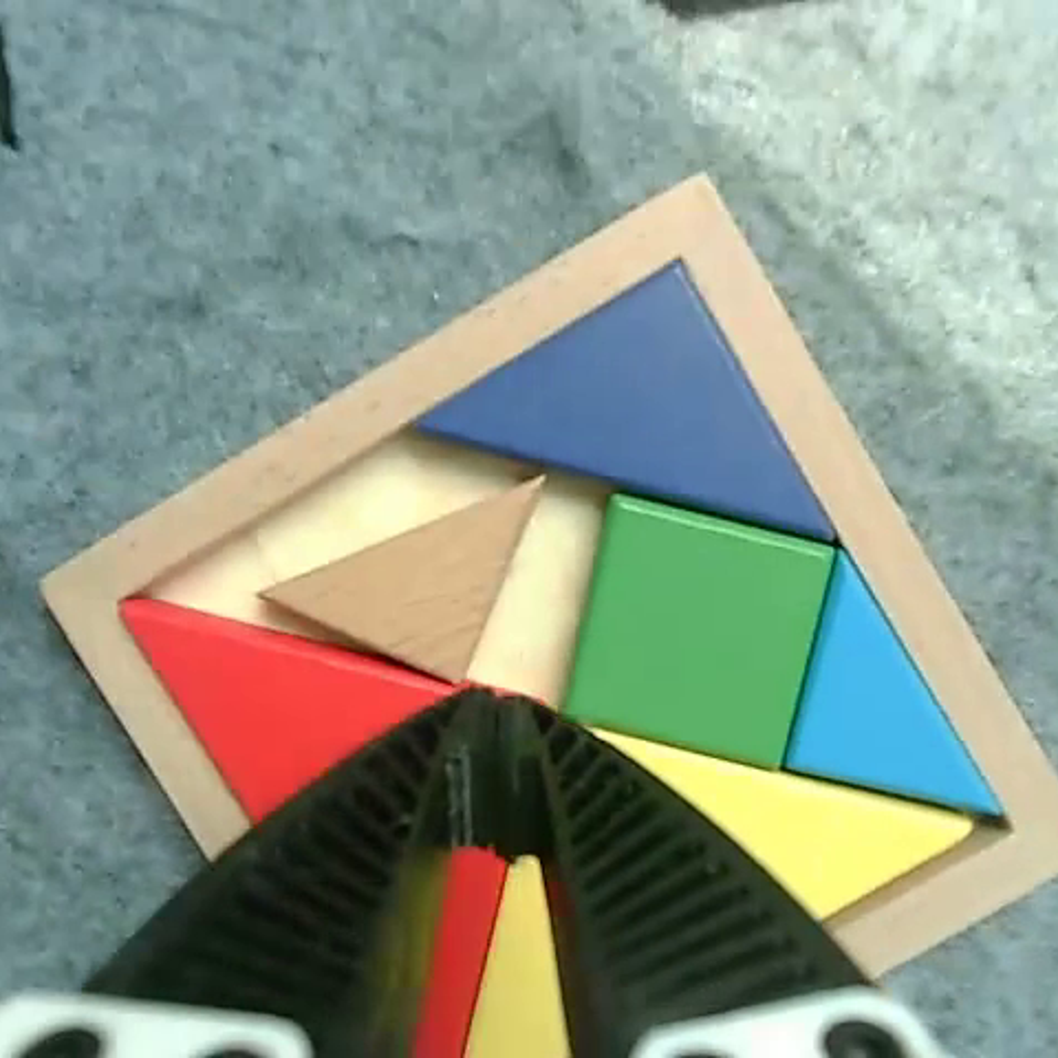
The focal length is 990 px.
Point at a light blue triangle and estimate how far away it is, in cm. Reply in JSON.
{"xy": [871, 726], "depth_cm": 15.1}
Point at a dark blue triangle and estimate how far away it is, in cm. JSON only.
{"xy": [635, 397], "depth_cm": 15.0}
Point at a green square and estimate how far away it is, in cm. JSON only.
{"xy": [699, 627], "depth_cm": 15.1}
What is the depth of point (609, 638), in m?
0.152
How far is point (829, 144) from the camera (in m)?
0.155
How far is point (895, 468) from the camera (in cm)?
15.8
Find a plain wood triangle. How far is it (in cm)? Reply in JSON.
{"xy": [411, 596], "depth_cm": 15.8}
